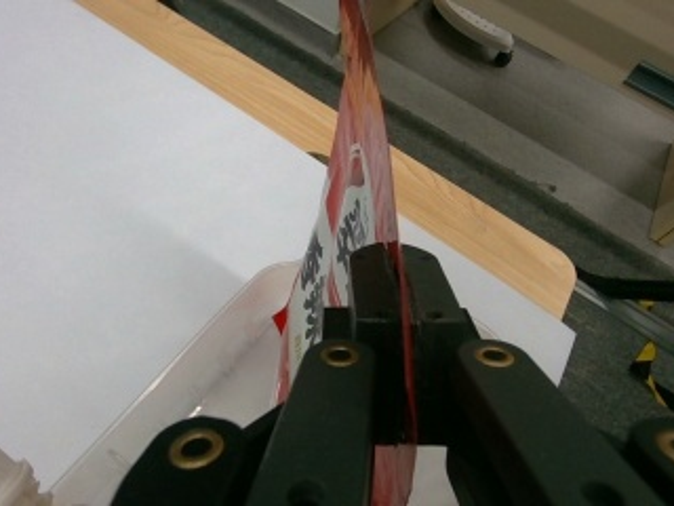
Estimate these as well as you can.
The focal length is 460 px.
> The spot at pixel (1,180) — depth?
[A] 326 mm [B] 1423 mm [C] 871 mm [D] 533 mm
[A]
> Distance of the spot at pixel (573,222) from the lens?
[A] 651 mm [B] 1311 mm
[B]
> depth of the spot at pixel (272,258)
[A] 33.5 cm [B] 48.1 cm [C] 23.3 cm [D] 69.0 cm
[A]
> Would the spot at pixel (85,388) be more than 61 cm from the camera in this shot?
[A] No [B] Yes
[A]
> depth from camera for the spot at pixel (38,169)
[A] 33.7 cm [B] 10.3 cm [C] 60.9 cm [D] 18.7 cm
[A]
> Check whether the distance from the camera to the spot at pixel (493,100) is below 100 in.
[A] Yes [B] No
[A]
